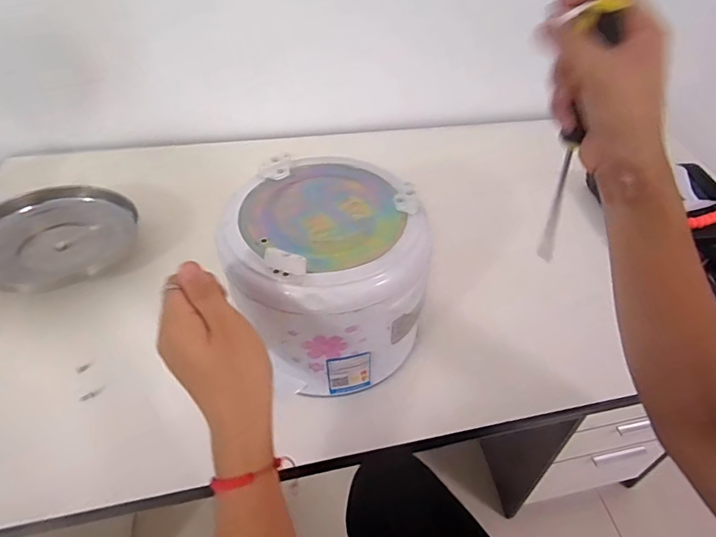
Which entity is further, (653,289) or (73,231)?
(73,231)

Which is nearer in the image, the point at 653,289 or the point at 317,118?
the point at 653,289

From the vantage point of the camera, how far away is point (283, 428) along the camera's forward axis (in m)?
0.55

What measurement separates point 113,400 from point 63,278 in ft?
0.64

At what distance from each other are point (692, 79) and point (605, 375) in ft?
4.71

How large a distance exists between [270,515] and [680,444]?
1.109 ft

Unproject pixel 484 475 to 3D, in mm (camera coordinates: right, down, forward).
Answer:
(306, 499, 1134)

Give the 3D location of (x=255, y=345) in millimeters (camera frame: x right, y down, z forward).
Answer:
(-75, 58, 367)

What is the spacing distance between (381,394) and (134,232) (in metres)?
0.39

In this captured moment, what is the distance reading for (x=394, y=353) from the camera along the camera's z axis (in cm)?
59.1

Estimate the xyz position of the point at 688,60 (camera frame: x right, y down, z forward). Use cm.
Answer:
(108.7, -68.5, 148.9)

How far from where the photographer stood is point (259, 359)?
36.6 cm

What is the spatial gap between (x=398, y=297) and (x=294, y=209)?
0.13 meters

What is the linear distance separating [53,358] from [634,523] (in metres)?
1.17

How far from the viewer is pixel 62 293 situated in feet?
1.99

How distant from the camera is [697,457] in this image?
1.199 ft

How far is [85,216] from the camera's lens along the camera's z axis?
0.68 m

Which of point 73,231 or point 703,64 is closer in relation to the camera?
point 73,231

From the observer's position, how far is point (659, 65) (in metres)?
0.33

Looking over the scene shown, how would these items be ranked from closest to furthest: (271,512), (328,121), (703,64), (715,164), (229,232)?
1. (271,512)
2. (229,232)
3. (328,121)
4. (703,64)
5. (715,164)

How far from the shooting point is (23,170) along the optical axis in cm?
79.6

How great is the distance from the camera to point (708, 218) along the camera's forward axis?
0.66 m

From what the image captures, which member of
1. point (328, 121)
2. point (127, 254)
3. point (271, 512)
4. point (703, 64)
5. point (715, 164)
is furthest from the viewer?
point (715, 164)
